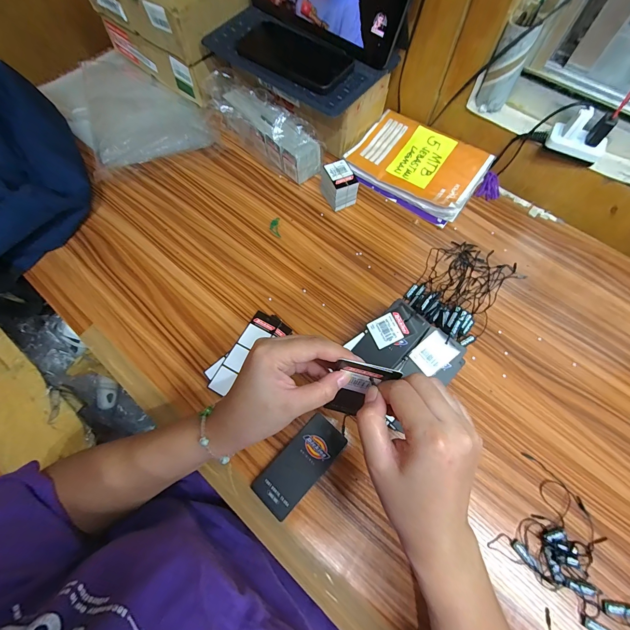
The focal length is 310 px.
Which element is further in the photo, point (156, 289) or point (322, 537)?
point (156, 289)

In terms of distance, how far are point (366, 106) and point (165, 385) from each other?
0.507 metres

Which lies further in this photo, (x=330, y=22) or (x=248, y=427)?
(x=330, y=22)

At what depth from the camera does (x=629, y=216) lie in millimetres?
437

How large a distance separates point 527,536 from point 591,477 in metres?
0.103

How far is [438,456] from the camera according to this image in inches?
7.05

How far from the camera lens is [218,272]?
1.486ft

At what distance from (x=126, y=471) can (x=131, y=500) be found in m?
0.036

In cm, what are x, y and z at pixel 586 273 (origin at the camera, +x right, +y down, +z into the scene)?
(39.5, -6.0, 44.7)

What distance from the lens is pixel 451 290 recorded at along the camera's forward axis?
0.437 metres

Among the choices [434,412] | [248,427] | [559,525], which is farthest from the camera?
[559,525]

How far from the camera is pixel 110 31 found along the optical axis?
23.71 inches

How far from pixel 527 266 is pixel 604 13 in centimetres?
31.0

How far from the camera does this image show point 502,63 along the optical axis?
41.6cm

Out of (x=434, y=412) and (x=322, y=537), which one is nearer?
(x=434, y=412)

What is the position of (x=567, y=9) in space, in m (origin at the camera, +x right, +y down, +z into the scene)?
(0.311, -0.378, 0.379)

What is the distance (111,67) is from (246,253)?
21.55 inches

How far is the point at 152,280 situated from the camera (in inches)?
17.85

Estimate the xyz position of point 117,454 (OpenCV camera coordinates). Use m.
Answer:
(-0.171, 0.121, 0.266)

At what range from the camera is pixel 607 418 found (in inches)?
14.67

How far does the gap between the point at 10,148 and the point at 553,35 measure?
801 millimetres

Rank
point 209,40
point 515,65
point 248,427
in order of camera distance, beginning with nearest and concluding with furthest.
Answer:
point 248,427
point 515,65
point 209,40

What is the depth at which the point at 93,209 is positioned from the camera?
50.3 cm
